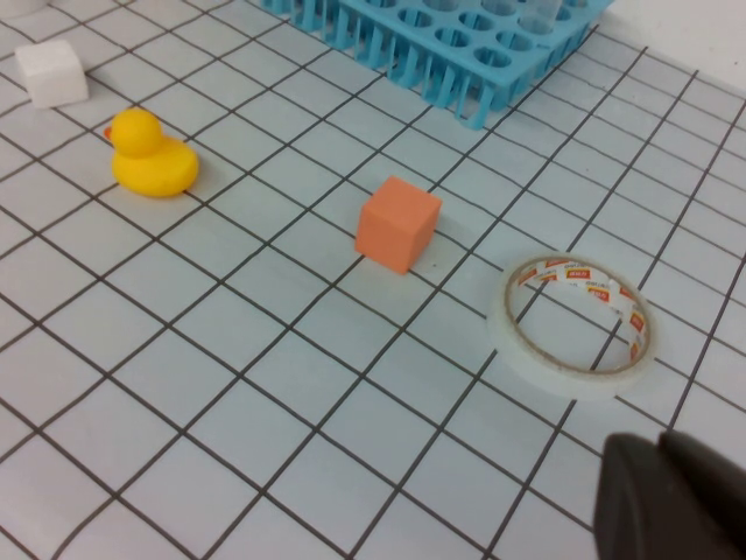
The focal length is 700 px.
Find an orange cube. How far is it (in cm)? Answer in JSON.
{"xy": [400, 215], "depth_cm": 40.1}
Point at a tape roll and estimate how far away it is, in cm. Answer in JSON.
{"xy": [565, 379], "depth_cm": 37.8}
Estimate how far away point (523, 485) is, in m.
0.350
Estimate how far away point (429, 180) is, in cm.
48.2
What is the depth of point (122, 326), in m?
0.371
